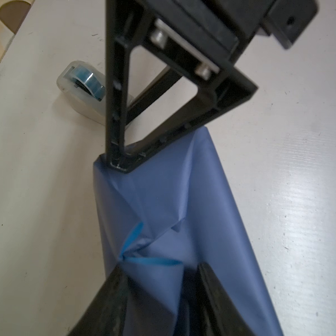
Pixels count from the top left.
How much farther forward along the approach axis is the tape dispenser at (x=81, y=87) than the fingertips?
22.9 centimeters

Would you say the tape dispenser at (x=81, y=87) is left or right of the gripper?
Left

